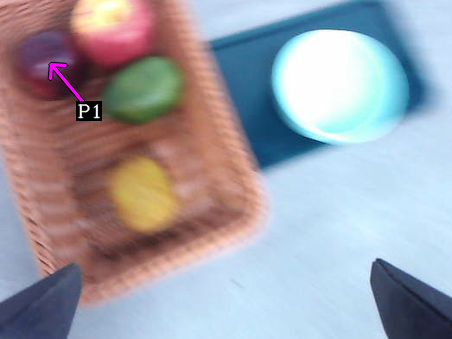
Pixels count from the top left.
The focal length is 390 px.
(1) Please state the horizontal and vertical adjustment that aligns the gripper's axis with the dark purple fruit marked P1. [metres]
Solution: left: 0.160 and up: 0.042
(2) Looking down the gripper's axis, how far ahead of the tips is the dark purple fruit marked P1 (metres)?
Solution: 0.263
